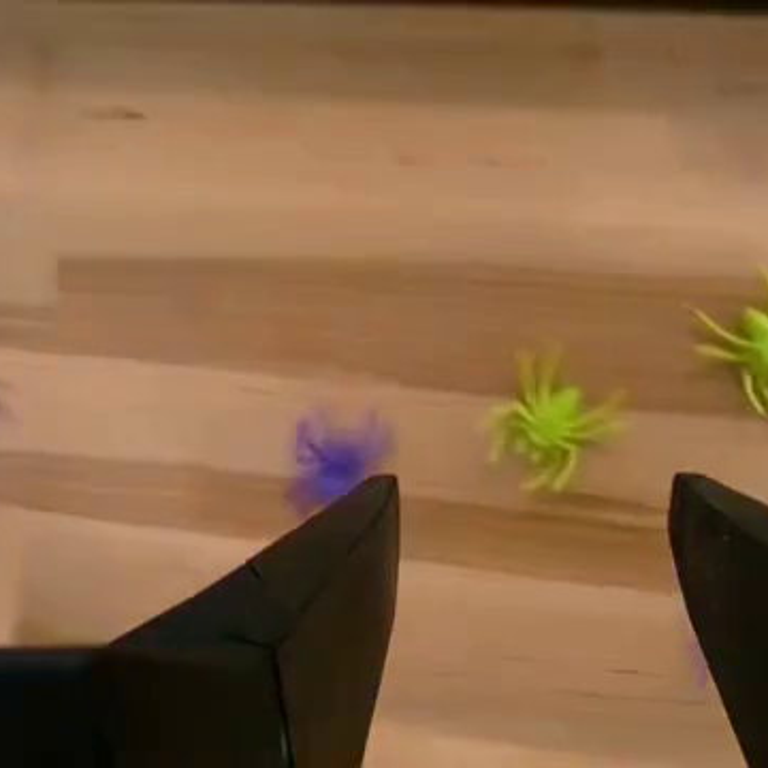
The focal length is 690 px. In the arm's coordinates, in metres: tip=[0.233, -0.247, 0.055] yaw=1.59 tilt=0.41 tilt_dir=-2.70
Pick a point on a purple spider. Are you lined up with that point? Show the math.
Purple spider: at (342, 455)
Where the gripper would land: (567, 461)
Gap right in the picture: about -0.057 m
Gap up in the picture: about 0.000 m
Picture right, in the arm's axes = (cos(yaw), sin(yaw)) = (cos(1.59), sin(1.59)) = (-0.019, 1.000)
Picture up, in the arm's axes = (-sin(yaw), cos(yaw)) = (-1.000, -0.019)
Move = gap right * picture right + gap up * picture up = -0.057 * (-0.019, 1.000) + 0.000 * (-1.000, -0.019) = (0.001, -0.057) m
Goal = tip + move = (0.233, -0.247) + (0.001, -0.057) = (0.234, -0.304) m
Distance to move = sqrt(0.001^2 + (-0.057)^2) = 0.057 m
Lined up (within 0.02 m)? 0.057 >= 0.02, so no
